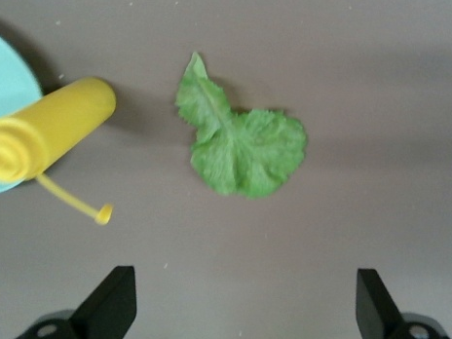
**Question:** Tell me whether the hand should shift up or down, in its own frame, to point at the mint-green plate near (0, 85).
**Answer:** up

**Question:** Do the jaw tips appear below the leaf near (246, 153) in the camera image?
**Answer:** yes

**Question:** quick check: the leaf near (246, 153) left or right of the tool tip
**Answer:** left

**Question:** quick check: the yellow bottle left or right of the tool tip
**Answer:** left

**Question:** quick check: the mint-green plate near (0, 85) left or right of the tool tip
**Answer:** left

